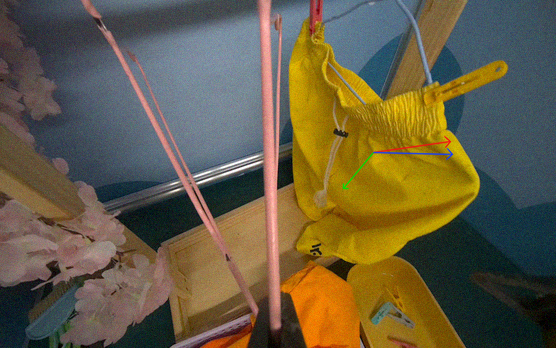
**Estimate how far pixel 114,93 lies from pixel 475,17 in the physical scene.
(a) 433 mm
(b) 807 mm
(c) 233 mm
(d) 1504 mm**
b

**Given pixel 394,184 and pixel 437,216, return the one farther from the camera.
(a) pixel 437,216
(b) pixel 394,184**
b

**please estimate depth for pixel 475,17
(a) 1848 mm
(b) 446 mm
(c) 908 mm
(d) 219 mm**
b

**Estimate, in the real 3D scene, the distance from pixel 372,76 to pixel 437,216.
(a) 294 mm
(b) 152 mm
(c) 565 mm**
c

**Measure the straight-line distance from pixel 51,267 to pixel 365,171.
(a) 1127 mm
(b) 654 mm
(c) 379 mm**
c

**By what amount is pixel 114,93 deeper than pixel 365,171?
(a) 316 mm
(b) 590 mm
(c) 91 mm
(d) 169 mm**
c

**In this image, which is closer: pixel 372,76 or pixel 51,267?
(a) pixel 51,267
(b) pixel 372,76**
a

